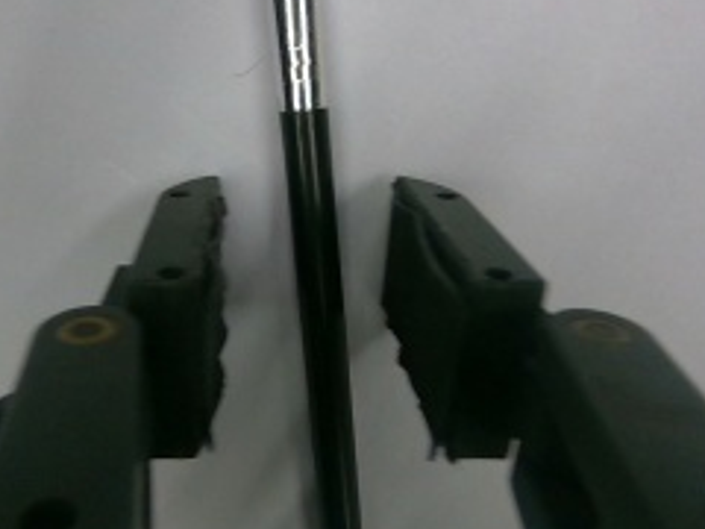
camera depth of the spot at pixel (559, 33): 10 centimeters
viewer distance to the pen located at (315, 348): 11 centimeters
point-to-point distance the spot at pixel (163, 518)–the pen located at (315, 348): 4 centimeters
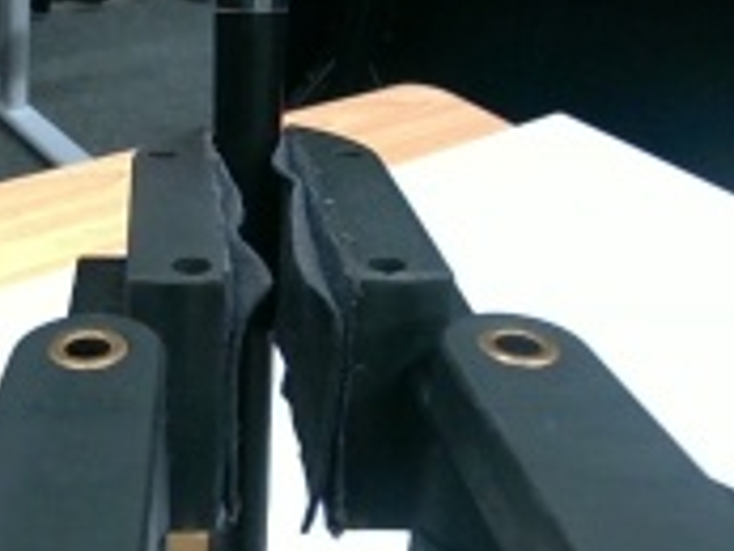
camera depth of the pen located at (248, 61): 10 centimeters
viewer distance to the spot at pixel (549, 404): 7 centimeters
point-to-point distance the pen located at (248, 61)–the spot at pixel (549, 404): 5 centimeters
